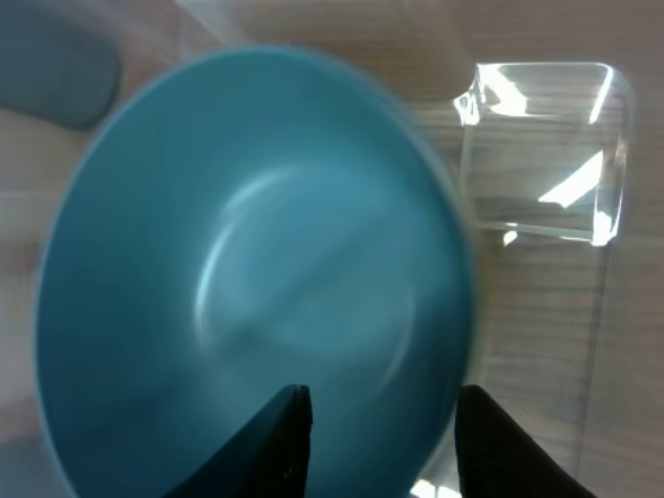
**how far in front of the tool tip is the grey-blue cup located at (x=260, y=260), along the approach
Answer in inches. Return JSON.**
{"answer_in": 4.9}

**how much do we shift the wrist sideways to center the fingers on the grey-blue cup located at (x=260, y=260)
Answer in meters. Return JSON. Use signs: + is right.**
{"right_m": -0.057}

